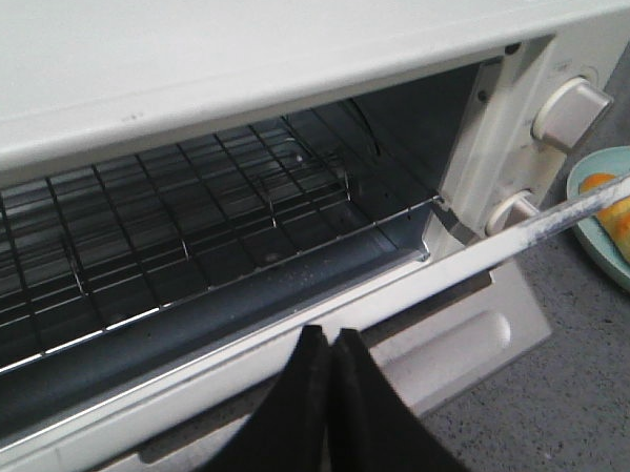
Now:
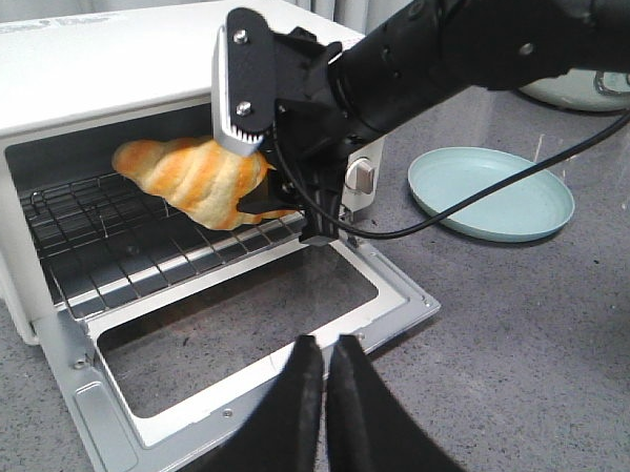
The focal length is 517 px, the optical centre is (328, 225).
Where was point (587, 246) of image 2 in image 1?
out of view
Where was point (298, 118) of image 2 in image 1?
out of view
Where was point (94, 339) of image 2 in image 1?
out of view
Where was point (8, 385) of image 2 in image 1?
out of view
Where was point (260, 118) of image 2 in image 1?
out of view
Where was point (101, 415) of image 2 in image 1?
out of view
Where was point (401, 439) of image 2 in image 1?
on the gripper
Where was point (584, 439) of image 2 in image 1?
out of view
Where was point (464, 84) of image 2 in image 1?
moved
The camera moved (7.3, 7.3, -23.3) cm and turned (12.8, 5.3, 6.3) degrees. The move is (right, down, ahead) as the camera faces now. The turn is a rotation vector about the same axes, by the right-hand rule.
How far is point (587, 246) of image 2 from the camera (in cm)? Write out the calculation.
Match in image 1: out of view, so can't triangulate
Depth ≈ 59.3 cm
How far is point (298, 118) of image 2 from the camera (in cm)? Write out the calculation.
Match in image 1: out of view, so can't triangulate
Depth ≈ 31.0 cm
